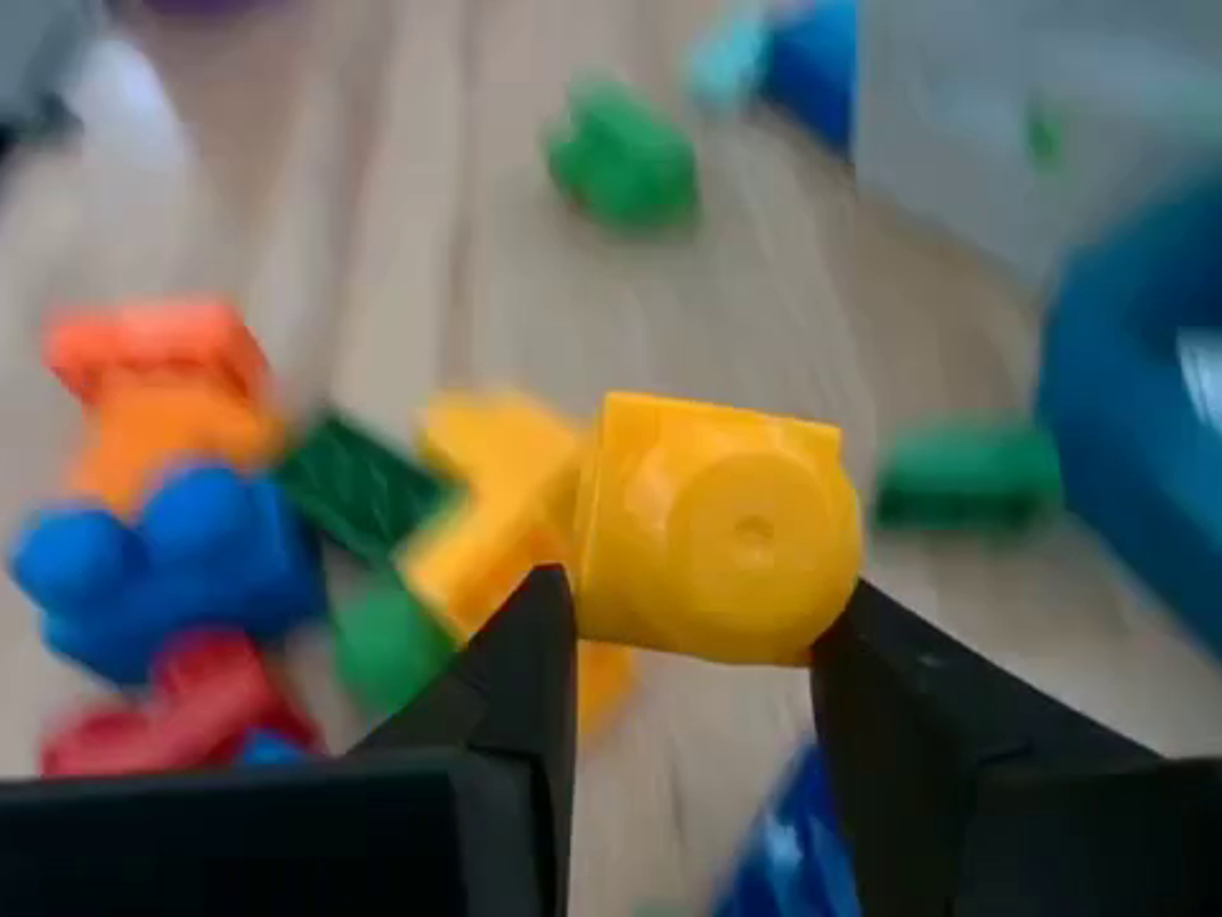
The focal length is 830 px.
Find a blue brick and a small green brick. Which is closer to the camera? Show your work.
Blue brick: pixel (212, 561), depth ~ 21.1 cm
Small green brick: pixel (360, 487), depth ~ 24.8 cm
Comparison: 21.1 < 24.8
Answer: blue brick
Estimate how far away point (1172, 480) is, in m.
0.197
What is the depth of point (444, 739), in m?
0.062
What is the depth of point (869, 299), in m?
0.305
